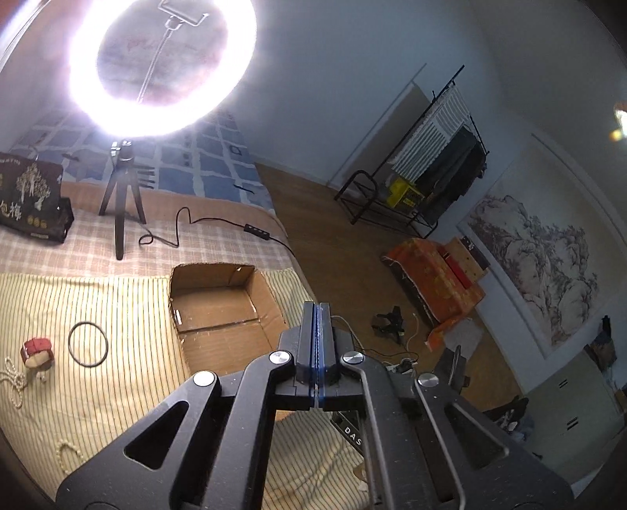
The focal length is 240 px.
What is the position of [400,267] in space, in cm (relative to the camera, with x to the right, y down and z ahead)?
(62.5, 14.6, 168.2)

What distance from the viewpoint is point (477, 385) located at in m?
1.370

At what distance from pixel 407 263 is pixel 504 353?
6.971 ft

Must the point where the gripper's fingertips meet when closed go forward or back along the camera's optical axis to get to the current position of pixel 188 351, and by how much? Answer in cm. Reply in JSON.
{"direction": "forward", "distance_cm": 17.4}

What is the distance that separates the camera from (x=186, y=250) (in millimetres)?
442

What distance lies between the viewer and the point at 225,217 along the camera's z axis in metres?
0.586

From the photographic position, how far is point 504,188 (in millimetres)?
2357

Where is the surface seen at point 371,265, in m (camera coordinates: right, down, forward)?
(0.393, 0.125, 1.641)

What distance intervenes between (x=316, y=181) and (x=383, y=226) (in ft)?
2.601

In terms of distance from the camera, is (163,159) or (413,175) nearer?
(163,159)

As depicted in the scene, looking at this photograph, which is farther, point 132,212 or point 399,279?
point 399,279

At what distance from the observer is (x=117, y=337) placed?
0.245m

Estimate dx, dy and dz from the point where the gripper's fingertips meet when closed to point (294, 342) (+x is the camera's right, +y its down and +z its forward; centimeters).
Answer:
(-0.8, 0.3, -4.1)

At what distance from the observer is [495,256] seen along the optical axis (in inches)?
95.92

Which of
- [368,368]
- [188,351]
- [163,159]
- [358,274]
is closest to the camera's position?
[368,368]

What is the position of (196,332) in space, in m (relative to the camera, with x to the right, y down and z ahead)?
(-0.187, 0.135, 0.334)

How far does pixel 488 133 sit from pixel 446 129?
4.313 ft

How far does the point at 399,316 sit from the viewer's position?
1.137m

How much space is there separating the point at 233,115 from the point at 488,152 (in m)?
2.986

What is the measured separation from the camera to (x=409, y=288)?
162.9cm

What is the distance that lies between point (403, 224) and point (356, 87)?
1.797 meters

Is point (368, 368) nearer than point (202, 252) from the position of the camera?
Yes

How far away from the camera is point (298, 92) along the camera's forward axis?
1453mm

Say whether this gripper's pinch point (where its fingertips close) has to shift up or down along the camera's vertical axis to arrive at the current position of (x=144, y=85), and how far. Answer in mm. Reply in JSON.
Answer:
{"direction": "up", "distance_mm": 254}

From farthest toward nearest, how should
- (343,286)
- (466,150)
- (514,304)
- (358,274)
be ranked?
(514,304), (466,150), (358,274), (343,286)

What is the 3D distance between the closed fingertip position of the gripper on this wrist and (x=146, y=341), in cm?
30.3

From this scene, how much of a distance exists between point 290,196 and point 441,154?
1476 mm
